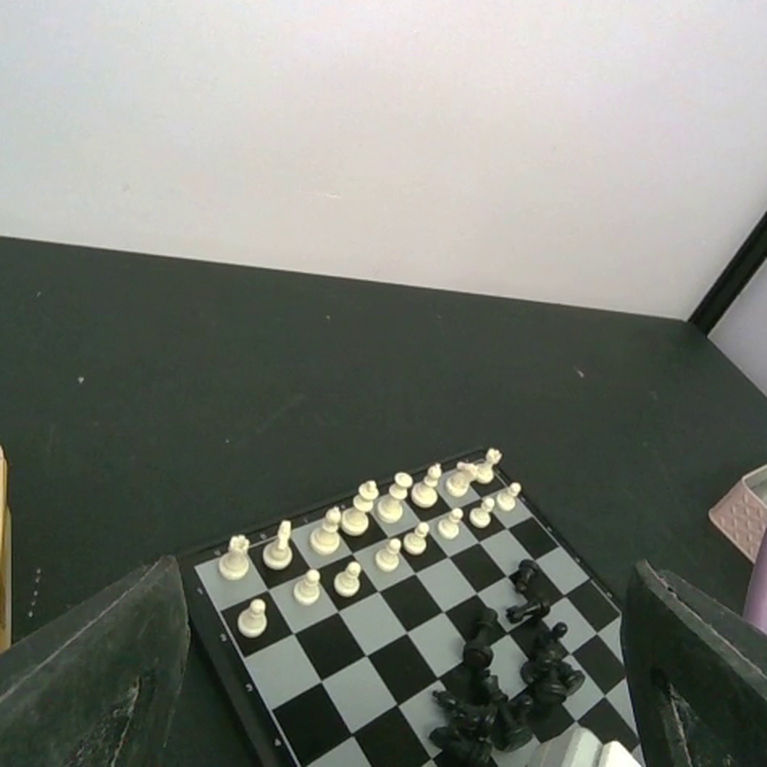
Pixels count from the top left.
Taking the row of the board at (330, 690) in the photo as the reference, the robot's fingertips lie above it.
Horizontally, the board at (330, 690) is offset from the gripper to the left.
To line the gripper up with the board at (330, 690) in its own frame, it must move 23.1 cm down.
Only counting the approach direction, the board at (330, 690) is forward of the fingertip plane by 16.8 cm.
